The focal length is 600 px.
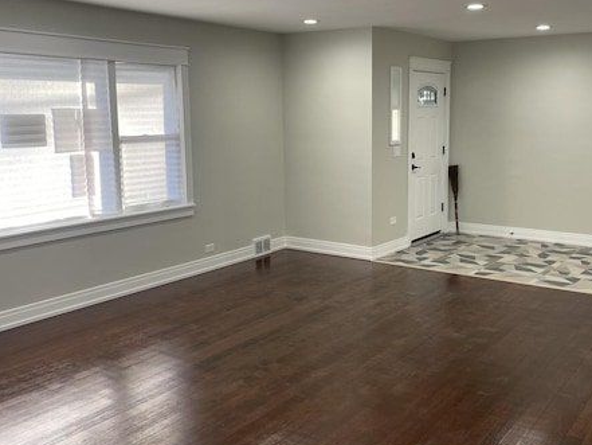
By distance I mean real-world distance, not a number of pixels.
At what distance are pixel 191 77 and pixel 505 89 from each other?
3.68 meters

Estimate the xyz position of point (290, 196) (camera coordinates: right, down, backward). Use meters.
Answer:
(-0.06, -0.29, -6.80)

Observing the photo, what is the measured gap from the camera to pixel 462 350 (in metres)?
3.87

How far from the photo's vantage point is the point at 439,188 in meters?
7.34

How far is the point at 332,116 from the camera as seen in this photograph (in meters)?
6.30

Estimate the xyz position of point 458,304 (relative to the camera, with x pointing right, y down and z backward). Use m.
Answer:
(1.29, 0.65, -4.75)

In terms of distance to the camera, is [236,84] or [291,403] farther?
[236,84]

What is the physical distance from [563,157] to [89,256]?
5.06m

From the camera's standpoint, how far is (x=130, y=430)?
10.0 ft

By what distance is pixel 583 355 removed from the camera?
146 inches

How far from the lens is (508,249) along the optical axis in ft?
21.5

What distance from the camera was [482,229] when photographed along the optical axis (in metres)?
7.37

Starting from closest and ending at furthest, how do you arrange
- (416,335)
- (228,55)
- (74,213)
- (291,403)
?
(291,403) → (416,335) → (74,213) → (228,55)

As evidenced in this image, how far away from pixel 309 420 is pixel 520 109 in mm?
5093

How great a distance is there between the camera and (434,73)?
692cm

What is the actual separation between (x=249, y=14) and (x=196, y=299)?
8.03 ft

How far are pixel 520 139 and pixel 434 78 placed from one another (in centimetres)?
124

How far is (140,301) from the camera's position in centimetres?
511

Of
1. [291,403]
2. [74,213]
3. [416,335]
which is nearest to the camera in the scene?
[291,403]

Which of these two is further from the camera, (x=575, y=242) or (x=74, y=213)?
(x=575, y=242)

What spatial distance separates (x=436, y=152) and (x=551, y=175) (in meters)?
1.35

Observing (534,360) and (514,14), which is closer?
(534,360)

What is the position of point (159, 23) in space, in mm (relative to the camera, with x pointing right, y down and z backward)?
(-1193, -1739, -5277)
